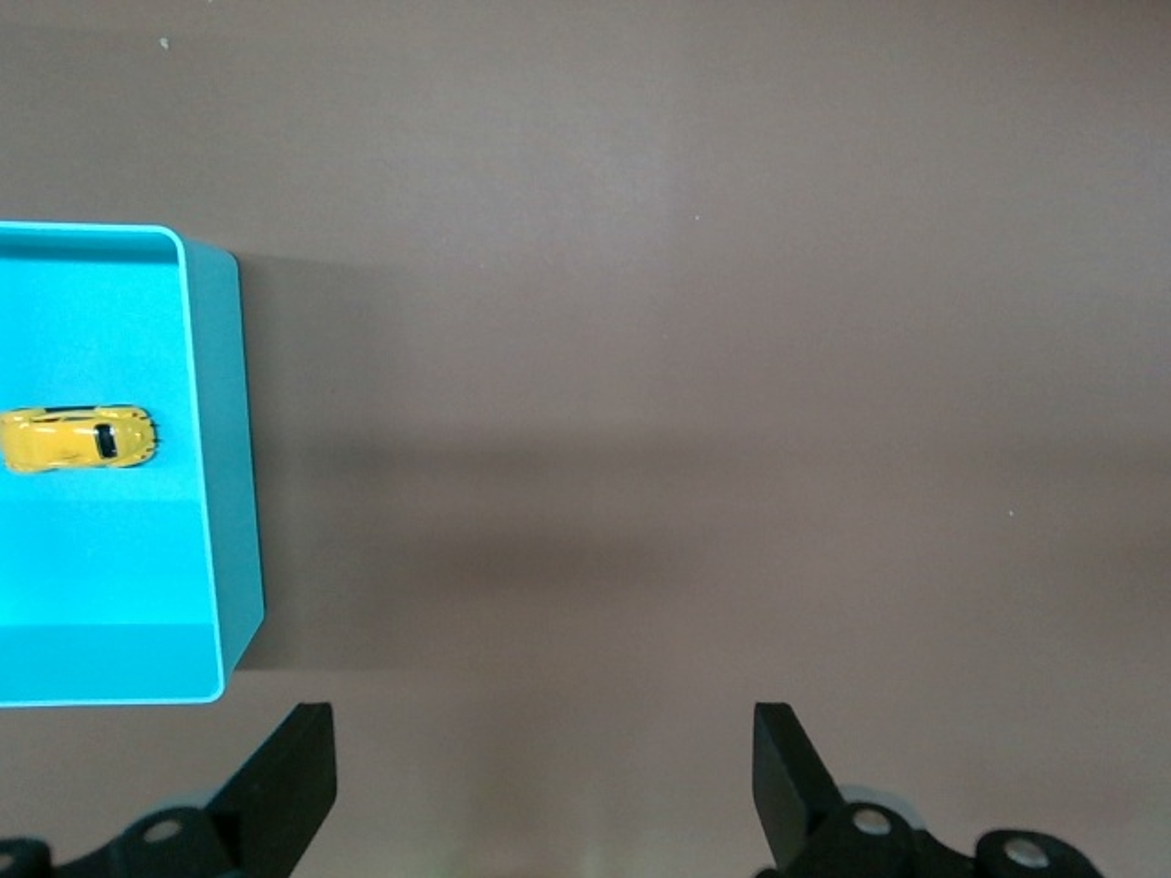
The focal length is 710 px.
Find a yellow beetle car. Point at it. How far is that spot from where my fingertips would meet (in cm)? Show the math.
Where the fingertips would meet: at (546, 715), depth ≈ 16.4 cm
Yellow beetle car: at (42, 439), depth ≈ 50.8 cm
Ahead = object depth - fingertip depth = 50.8 - 16.4 = 34.4 cm
Right of the fingertips ≈ -38.6 cm
Down from the fingertips ≈ -6.7 cm
Total distance = √(ahead² + right² + down²) = √(34.4² + (-38.6)² + (-6.7)²) = 52.1 cm
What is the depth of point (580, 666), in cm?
62.1
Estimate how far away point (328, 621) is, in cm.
59.7
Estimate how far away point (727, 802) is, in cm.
66.5
